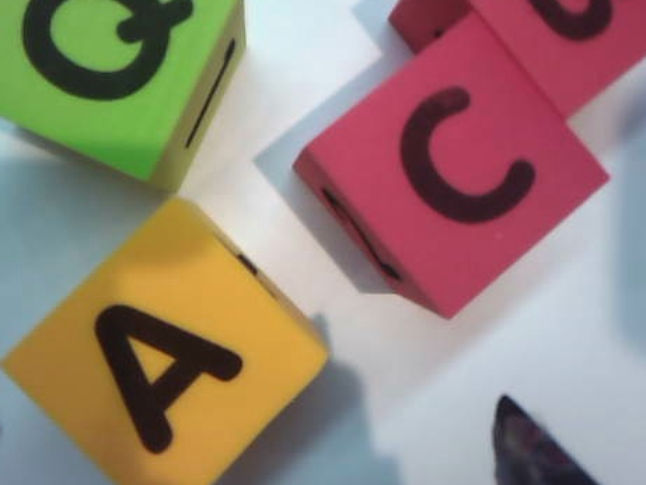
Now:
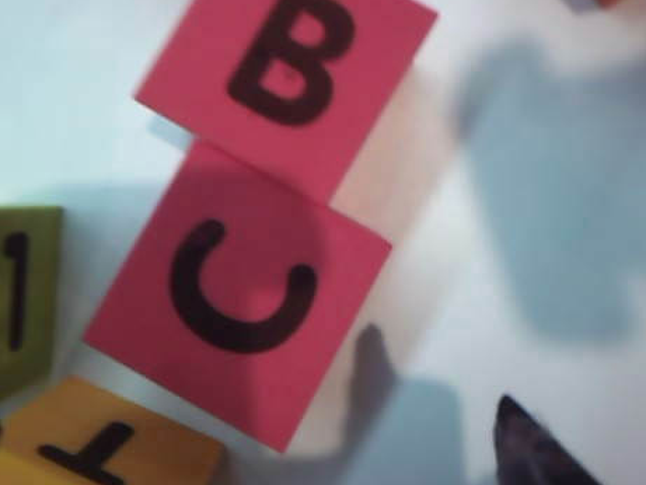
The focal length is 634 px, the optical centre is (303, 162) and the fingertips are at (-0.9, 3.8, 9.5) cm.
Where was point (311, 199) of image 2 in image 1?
[556, 109]
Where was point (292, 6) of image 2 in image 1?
out of view
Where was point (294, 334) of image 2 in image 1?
[495, 220]
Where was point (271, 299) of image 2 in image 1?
[487, 180]
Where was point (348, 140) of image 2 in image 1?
[607, 70]
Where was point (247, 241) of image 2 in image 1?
[486, 121]
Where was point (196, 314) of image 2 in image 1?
[417, 166]
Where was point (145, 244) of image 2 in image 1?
[391, 87]
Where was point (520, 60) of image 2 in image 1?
out of view
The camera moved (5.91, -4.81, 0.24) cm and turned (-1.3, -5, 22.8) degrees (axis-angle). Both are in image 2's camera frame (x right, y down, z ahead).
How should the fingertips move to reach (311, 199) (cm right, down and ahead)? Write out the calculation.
Same point in image 1: (556, 109)
Lens distortion: small
Without the rotation = (556, 109) rotated by (1.3, 5, -22.8) degrees = (577, -17)
Disparity in x = 577 - 311 = 266 px
Pixels from centre = 577 - 303 = 274 px
Depth = (focal length * move right - pixels from centre * move ahead) / disparity = (634 * 5.91 - 274 * 0.24) / 266 = (3746.94 - 65.76) / 266 = 3681.18 / 266 = 13.8 cm
Right of the camera = (x - centre x) * depth / focal length = (311 - 303) * 13.8 / 634 = 0.2 cm
Down from the camera = (y - centre y) * depth / focal length = (199 - 162) * 13.8 / 634 = 0.8 cm
Offset = (right, down, depth) - fingertips = (0.2, 0.8, 13.8) - (-0.9, 3.8, 9.5) = (1.1, -3.0, 4.3) cm
Would closing now pinch that exact spot? no
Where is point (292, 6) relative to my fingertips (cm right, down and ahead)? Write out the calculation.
Same point in image 1: out of view, so can't triangulate
Depth: about 14.3 cm
Right of the camera = (x - centre x) * depth / focal length = (292 - 303) * 14.3 / 634 = -0.2 cm
Down from the camera = (y - centre y) * depth / focal length = (6 - 162) * 14.3 / 634 = -3.5 cm
Offset = (right, down, depth) - fingertips = (-0.2, -3.5, 14.3) - (-0.9, 3.8, 9.5) = (0.7, -7.3, 4.8) cm
Would closing now pinch that exact spot? no
